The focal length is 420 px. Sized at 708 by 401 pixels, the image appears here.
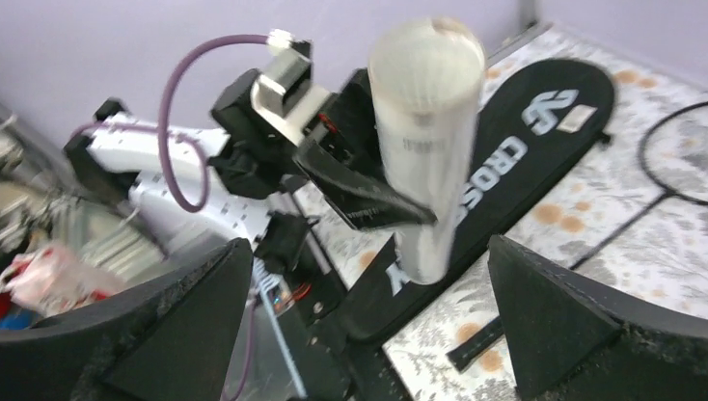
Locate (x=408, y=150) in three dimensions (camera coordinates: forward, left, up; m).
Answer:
(0.266, -0.035, 0.032)

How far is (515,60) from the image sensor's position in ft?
2.998

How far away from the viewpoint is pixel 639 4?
2.412 feet

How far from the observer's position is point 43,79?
0.680 m

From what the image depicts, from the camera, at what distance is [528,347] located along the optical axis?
11.1cm

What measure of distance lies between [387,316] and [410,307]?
0.037 meters

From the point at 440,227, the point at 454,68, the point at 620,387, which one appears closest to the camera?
the point at 620,387

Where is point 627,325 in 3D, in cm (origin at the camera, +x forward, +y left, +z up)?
(6.8, -4.6, -2.1)

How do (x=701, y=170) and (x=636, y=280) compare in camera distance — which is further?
(x=701, y=170)

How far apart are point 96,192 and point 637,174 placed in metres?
0.809

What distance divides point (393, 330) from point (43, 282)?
568mm

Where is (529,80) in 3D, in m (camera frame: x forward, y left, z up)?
(0.824, -0.355, 0.243)

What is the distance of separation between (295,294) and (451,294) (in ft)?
0.883

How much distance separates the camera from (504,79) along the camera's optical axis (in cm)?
88.8

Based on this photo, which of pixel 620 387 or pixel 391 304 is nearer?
pixel 620 387

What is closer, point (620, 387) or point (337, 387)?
point (620, 387)

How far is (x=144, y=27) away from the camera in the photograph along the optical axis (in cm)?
69.3

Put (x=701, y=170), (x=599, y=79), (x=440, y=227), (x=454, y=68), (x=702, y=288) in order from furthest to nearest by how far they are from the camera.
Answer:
1. (x=599, y=79)
2. (x=701, y=170)
3. (x=702, y=288)
4. (x=440, y=227)
5. (x=454, y=68)

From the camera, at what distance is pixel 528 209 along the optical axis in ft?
2.216

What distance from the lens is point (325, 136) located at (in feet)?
1.193

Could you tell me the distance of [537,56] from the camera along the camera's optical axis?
0.897 meters

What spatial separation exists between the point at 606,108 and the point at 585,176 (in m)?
0.147

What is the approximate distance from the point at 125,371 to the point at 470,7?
101.9 centimetres
